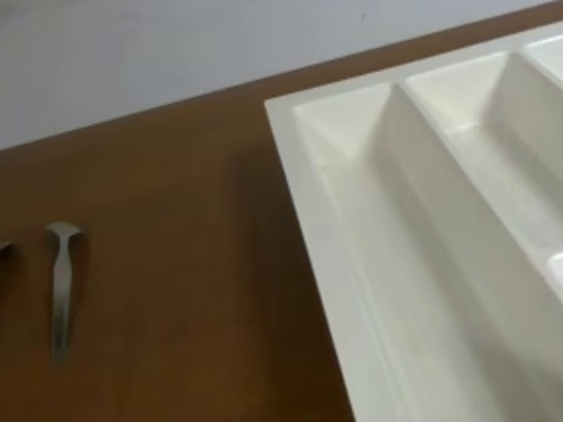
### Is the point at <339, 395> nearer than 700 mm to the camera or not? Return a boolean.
true

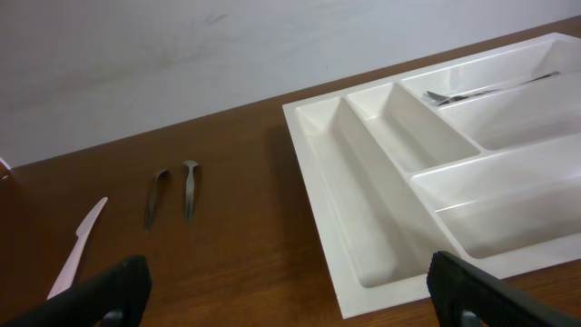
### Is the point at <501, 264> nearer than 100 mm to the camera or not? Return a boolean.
false

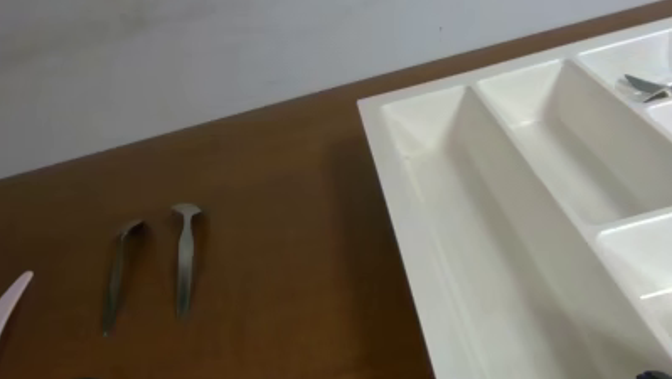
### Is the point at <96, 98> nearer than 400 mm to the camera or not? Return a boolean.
false

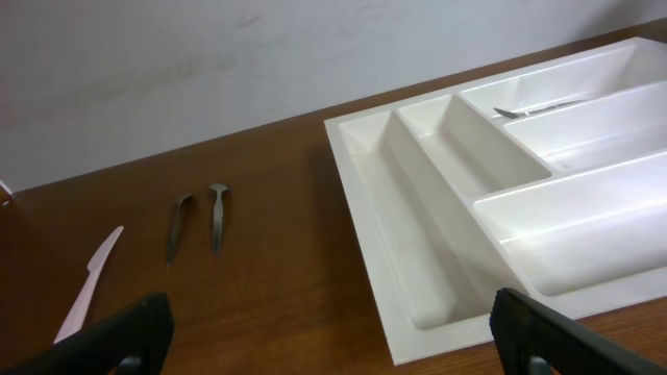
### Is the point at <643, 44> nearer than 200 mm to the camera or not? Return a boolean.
false

